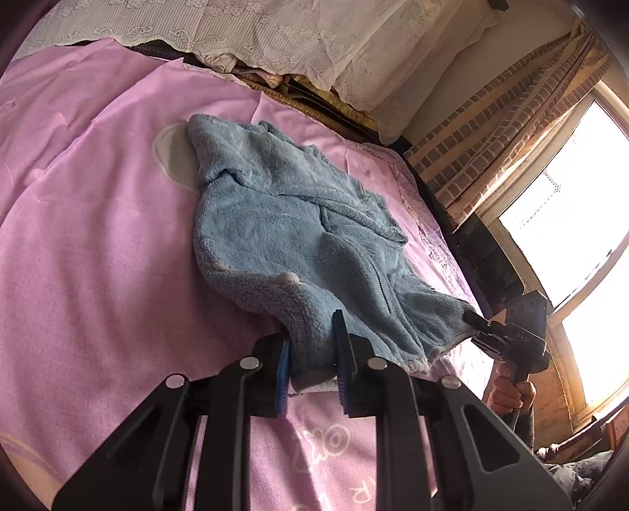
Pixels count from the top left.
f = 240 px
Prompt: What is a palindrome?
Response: A palindrome is a word or phrase that reads the same forwards and backwards.

Prompt: How distant is the blue fleece jacket near column 283, row 220 from point column 428, row 258? (Unit: mm) Digits only.
Response: 432

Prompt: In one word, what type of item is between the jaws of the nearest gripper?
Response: Garment

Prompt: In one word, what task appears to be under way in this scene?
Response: Folding

Prompt: Point column 220, row 299 — depth? (Unit: mm) Digits only.
Response: 170

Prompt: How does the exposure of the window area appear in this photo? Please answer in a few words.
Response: Overexposed and nearly white

Prompt: Camera distance of the blue fleece jacket near column 283, row 220? (Unit: mm) Digits only.
Response: 247

Prompt: Guess how far point column 432, row 283 is from the lens. (Unit: mm) Digits only.
Response: 453

